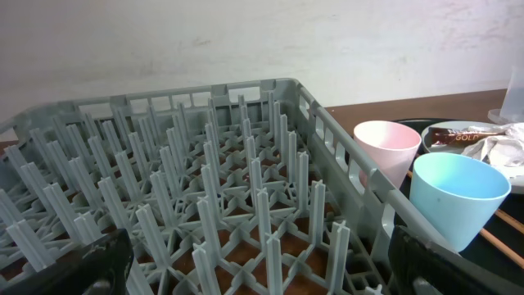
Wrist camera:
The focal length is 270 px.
Which way across the photo must the chopstick @ column 506, row 218 be dragged so that it reaches the pink cup @ column 386, row 138? Answer right or left. left
Relative to the pink cup @ column 386, row 138, is the chopstick @ column 506, row 218 up or down in the image? down
